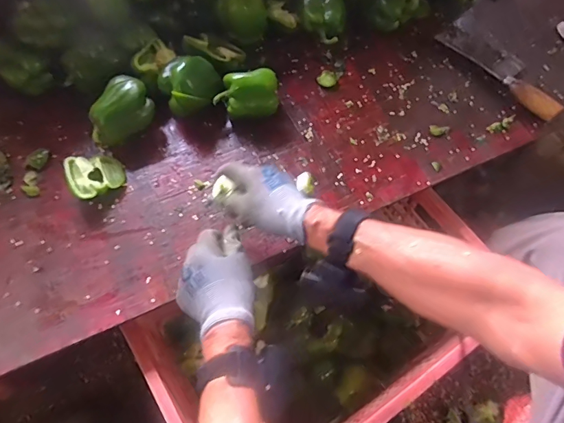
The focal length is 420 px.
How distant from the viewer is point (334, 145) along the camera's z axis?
65.4 centimetres

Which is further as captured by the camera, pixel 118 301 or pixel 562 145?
pixel 562 145

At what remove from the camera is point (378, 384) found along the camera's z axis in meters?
0.708

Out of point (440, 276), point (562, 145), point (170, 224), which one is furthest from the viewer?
point (562, 145)

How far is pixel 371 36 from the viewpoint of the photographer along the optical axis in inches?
30.11

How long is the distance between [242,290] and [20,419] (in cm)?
61.7

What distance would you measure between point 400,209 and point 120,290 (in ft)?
1.673

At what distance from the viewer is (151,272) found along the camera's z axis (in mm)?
549

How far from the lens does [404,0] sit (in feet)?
2.323

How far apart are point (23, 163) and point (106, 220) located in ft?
0.543

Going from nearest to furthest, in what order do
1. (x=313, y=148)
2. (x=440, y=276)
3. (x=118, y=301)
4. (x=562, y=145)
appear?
(x=440, y=276) < (x=118, y=301) < (x=313, y=148) < (x=562, y=145)

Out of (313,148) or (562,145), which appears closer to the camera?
(313,148)

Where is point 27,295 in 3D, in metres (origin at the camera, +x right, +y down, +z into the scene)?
(-0.314, 0.104, 0.533)

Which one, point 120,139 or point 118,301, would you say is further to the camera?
point 120,139

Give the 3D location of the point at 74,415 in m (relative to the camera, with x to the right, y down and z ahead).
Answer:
(-0.377, 0.371, 0.783)

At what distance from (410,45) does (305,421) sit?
2.210 ft

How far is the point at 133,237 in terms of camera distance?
0.574 meters

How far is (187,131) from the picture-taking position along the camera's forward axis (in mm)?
678

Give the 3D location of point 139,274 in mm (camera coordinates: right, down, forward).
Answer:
(-183, 81, 548)

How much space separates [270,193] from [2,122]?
1.593 feet

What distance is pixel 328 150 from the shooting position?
65.0 centimetres

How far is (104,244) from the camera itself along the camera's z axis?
0.568 metres

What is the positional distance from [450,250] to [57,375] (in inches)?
30.47
